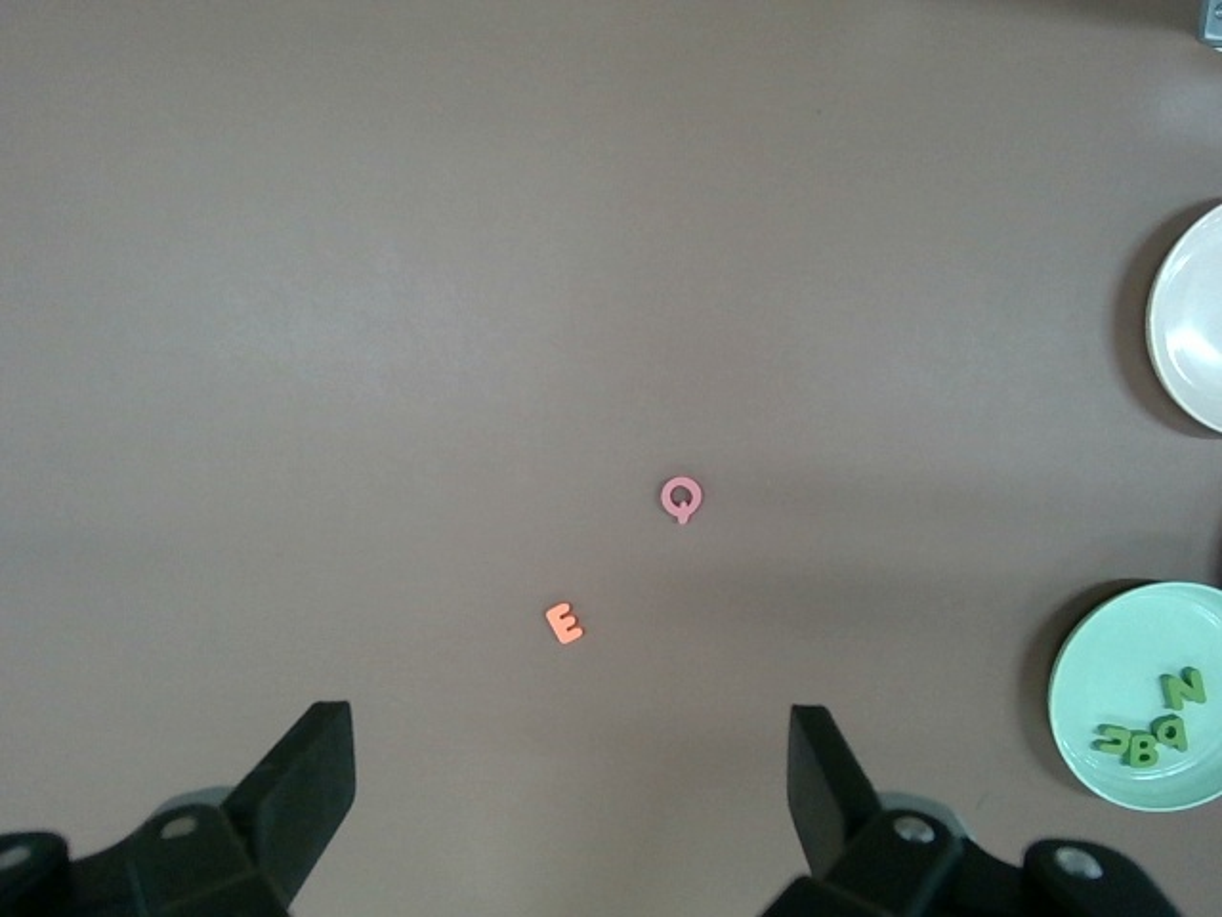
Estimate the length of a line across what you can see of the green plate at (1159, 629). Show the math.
True span ≈ 18.7 cm
Opposite edges: (1135, 589), (1135, 809)
Apparent span = 809 − 589 = 220 px
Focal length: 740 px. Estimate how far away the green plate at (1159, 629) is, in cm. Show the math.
Depth = focal length × true span ÷ apparent span = 740 × 18.7 ÷ 220 = 62.9 cm
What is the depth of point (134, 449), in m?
0.605
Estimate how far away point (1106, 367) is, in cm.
61.5
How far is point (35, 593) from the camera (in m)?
0.615
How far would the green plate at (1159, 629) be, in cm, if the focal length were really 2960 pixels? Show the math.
Depth = focal length × true span ÷ apparent span = 2960 × 18.7 ÷ 220 = 251.6 cm
